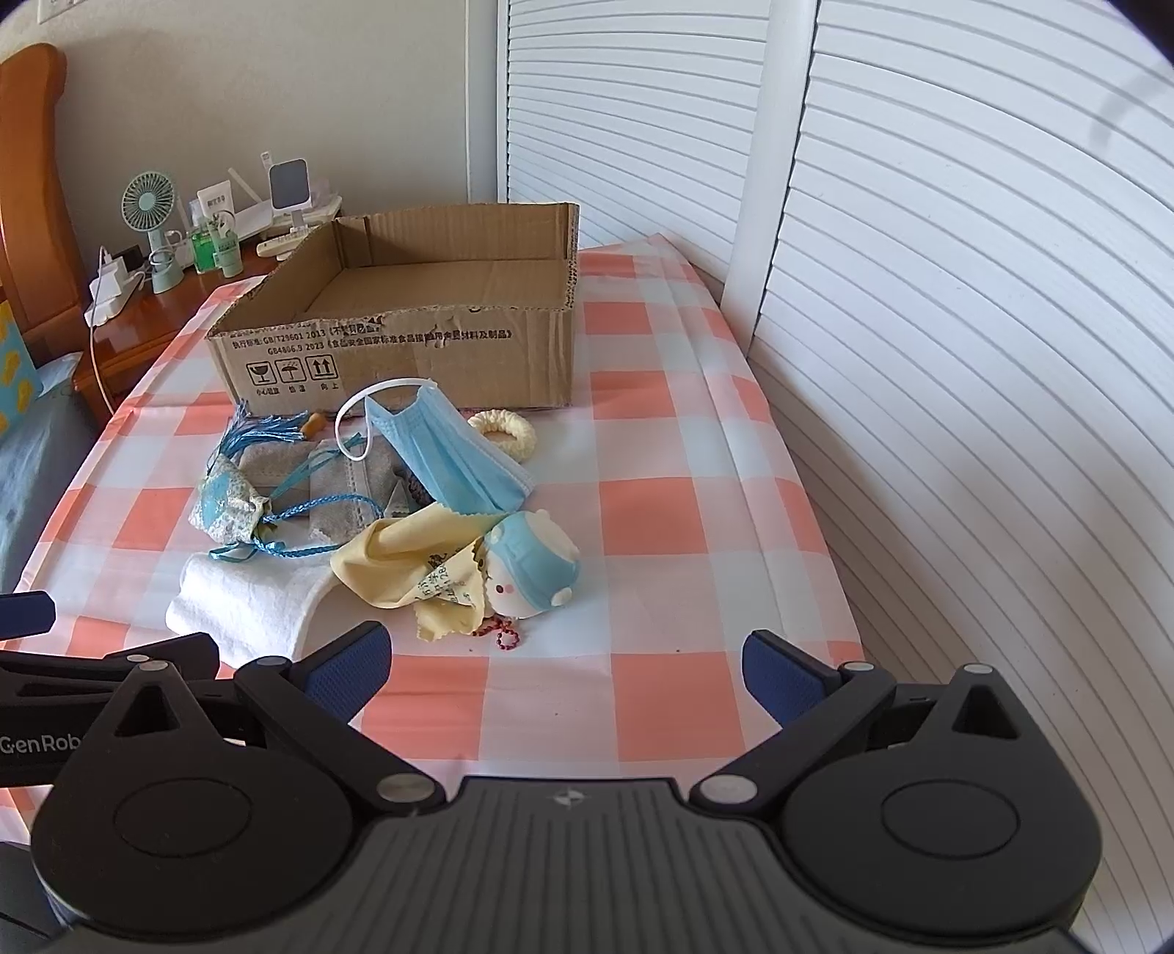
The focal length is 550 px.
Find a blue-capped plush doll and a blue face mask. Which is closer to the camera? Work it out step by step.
Blue-capped plush doll: at (532, 561), depth ≈ 23.4 cm
Blue face mask: at (467, 475), depth ≈ 26.8 cm
Comparison: 23.4 < 26.8
Answer: blue-capped plush doll
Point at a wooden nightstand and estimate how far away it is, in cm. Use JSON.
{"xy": [136, 336], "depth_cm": 58.3}
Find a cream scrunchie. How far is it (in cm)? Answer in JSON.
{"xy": [523, 445], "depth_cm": 32.9}
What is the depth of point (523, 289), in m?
0.469
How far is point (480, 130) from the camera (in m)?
0.919
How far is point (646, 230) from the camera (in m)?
0.634
